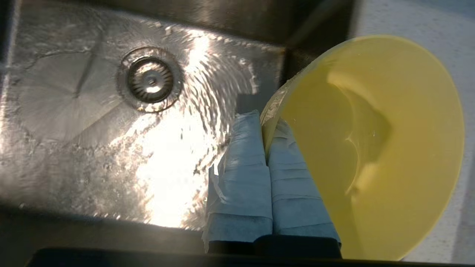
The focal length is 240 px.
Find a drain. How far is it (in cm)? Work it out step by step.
Position in the image: (149, 74)
Edge pixels: (117, 79), (181, 79)
Apparent size = 181 - 117 = 64 px
Physical size: about 11.9 cm
Depth = focal length * physical size / apparent size = 240 * 11.9 / 64 = 44.6 cm
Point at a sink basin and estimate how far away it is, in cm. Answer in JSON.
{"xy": [108, 160], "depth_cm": 45.0}
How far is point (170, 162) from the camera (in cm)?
45.9
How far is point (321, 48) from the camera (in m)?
0.318
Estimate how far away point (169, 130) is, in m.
0.459
